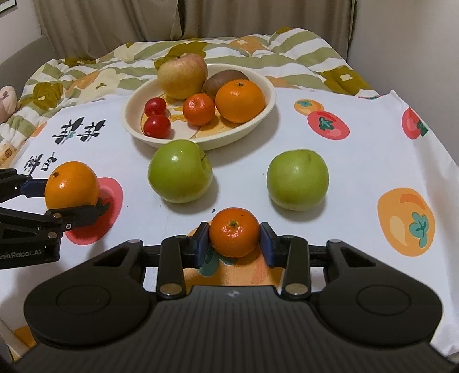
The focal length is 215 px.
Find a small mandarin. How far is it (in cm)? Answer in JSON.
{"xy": [234, 232], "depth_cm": 12.7}
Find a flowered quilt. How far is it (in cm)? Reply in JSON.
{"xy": [85, 74], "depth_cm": 91.8}
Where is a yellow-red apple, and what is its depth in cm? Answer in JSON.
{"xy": [181, 76], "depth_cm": 25.6}
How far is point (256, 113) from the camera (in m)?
0.23
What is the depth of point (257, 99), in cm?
22.8
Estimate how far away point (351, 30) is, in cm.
92.2
